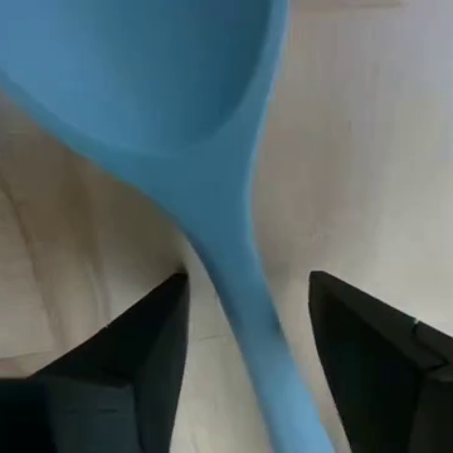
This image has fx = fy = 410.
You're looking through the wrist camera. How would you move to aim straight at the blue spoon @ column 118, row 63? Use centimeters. Left: 2.9 centimetres, up: 5.7 centimetres
